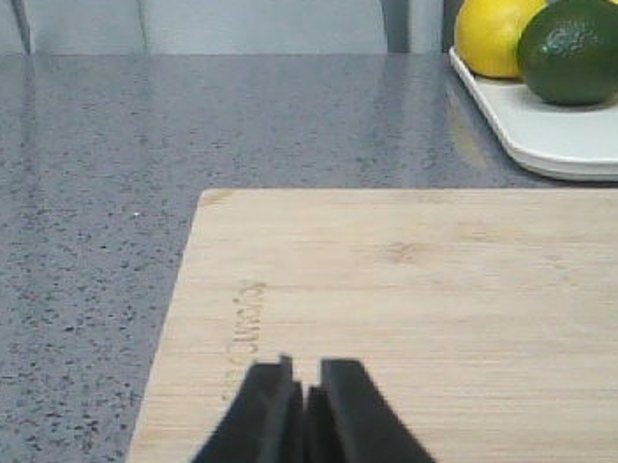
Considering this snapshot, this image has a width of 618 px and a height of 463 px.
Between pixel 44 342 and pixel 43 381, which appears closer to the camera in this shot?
pixel 43 381

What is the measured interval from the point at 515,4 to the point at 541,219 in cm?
26.7

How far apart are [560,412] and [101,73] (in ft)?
1.568

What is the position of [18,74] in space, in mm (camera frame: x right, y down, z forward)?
(-209, -113, 620)

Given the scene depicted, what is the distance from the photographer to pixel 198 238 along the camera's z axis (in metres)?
0.328

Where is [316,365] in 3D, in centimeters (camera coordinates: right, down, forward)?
(0.2, 3.9, 25.1)

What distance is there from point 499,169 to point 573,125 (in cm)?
8.5

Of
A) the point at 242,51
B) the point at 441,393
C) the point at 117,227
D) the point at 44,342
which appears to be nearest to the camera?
the point at 441,393

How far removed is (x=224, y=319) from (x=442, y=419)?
0.079 m

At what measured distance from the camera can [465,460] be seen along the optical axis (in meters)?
0.216

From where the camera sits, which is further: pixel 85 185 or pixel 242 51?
pixel 242 51

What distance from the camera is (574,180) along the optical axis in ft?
1.411

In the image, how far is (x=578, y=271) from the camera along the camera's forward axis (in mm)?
308

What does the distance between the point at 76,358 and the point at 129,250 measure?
0.263ft

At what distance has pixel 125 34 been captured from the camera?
672mm

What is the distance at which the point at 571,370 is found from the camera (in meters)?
0.252

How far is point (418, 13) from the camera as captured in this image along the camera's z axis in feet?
2.248

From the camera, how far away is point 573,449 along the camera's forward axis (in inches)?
8.66

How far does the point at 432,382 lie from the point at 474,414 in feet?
0.056

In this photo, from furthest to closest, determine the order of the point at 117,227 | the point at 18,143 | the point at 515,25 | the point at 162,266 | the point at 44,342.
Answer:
1. the point at 515,25
2. the point at 18,143
3. the point at 117,227
4. the point at 162,266
5. the point at 44,342

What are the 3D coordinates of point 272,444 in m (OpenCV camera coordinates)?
(-0.004, 0.023, 0.095)

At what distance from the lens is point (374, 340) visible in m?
0.264

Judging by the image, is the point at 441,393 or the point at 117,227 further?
the point at 117,227
